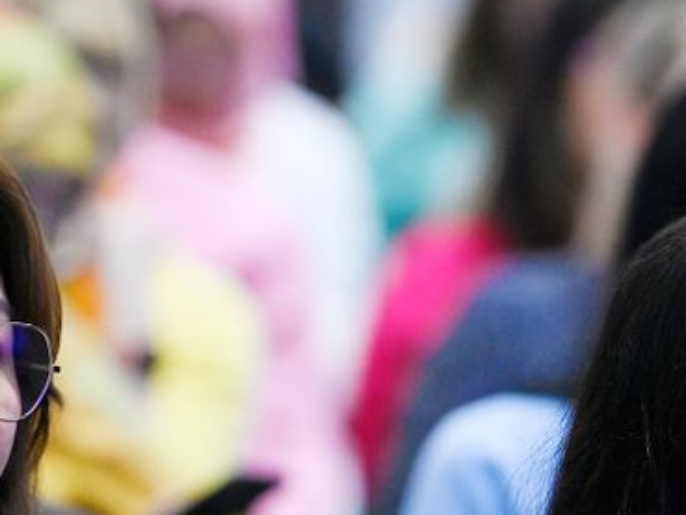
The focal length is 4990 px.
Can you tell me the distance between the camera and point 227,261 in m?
10.9

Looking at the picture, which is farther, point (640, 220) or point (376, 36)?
point (376, 36)

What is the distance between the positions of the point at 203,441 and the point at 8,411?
4.54 m

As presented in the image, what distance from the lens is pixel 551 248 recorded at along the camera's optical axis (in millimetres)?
9482

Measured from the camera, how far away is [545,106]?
9.77m

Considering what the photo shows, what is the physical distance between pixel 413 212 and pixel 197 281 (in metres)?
4.61

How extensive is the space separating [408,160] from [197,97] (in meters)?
1.96

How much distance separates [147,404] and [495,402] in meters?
2.12

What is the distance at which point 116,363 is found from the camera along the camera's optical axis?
853 centimetres

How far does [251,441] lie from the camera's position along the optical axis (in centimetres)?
1034

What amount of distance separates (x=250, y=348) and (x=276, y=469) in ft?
2.64

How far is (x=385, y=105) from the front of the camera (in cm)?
1450

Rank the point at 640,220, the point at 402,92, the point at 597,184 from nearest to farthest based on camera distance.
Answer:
the point at 640,220
the point at 597,184
the point at 402,92

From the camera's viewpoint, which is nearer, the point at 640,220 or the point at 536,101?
the point at 640,220

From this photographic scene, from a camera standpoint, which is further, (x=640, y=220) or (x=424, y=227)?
(x=424, y=227)

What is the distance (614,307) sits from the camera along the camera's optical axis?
16.0 ft

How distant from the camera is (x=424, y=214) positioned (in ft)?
45.2

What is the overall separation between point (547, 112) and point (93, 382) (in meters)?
2.16

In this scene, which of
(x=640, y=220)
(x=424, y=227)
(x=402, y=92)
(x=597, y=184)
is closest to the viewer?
(x=640, y=220)

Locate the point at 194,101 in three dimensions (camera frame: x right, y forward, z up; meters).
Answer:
(-0.36, 12.19, 0.38)

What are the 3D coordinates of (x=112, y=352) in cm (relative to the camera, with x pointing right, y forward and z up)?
(-40, 861, -16)

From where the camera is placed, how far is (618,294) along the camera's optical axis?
488 cm

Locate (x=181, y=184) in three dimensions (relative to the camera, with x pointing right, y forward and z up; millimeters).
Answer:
(-367, 11312, 164)
